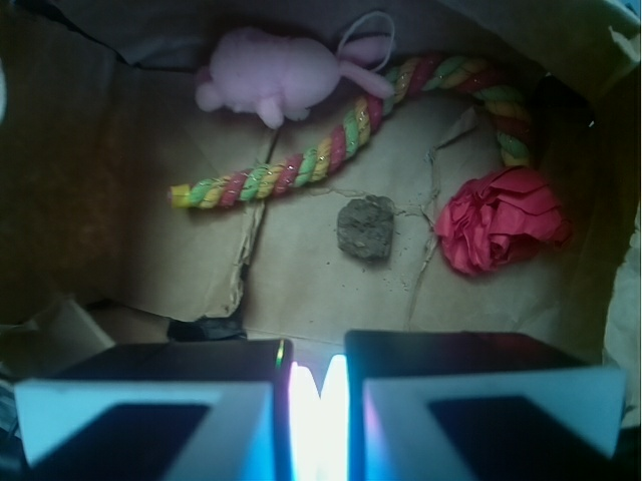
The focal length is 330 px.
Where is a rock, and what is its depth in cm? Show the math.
Pixel: (366, 220)
Edge pixels: (337, 227), (393, 227)
Size in the image = 393 - 337 = 56 px
Real size ≈ 3.3 cm
Distance = focal length · real size / size in the image = 330 · 3.3 / 56 = 19.4 cm
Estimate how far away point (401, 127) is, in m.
0.19
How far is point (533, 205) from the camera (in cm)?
14.0
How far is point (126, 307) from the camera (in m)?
0.21
